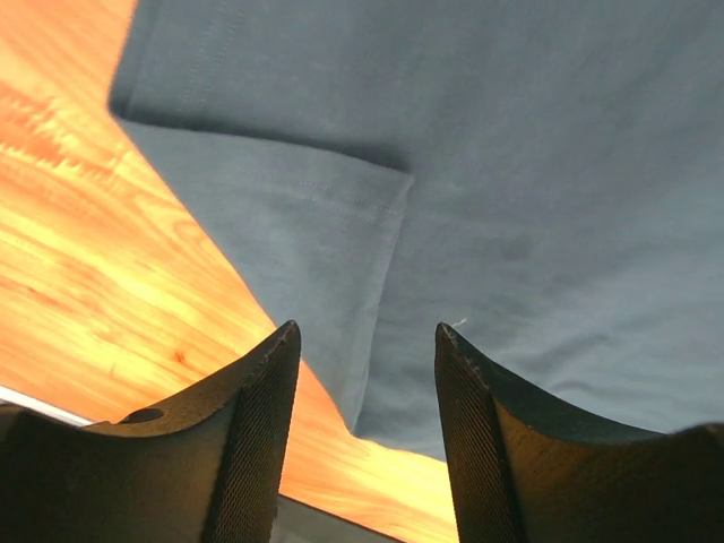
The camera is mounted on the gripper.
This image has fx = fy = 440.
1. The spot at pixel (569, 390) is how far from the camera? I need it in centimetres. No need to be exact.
26 cm.
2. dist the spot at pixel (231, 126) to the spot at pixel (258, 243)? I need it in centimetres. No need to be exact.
5 cm.
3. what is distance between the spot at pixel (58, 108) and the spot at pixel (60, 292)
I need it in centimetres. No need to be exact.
9 cm.
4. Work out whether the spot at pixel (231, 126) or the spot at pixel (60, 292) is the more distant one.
The spot at pixel (60, 292).
